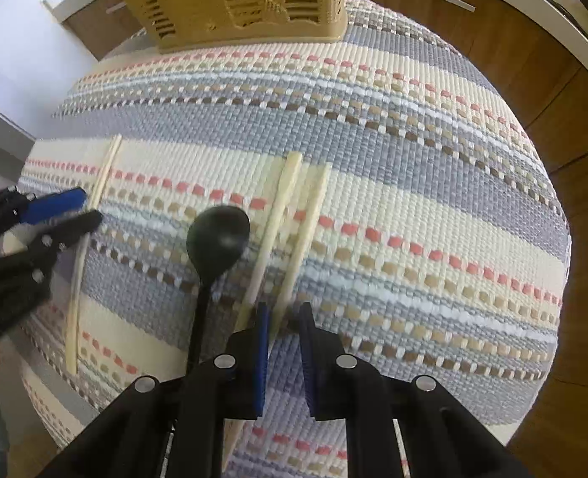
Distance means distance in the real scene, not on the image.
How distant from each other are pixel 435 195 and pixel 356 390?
0.378 feet

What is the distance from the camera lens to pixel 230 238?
127 millimetres

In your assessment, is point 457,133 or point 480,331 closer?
point 480,331

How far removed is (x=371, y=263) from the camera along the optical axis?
0.128m

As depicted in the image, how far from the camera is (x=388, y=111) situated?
0.145 m

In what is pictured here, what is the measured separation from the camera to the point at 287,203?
5.44 inches

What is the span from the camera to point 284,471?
0.107 metres

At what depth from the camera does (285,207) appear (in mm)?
138

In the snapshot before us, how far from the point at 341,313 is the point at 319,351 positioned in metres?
0.042

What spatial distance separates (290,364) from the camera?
121 millimetres

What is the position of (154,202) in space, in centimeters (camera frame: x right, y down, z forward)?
(-8.8, -2.4, 14.7)

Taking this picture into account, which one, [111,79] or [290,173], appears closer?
[290,173]

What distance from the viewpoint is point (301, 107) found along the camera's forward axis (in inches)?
5.95

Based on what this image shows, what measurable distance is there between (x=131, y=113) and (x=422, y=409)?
0.858 feet

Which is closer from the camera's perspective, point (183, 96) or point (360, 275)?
point (360, 275)

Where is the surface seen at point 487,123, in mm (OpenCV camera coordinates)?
(142, -86, 137)

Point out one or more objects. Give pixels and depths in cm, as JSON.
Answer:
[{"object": "black spoon", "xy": [214, 249], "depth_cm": 12.7}]

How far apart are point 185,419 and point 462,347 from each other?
13.9 centimetres
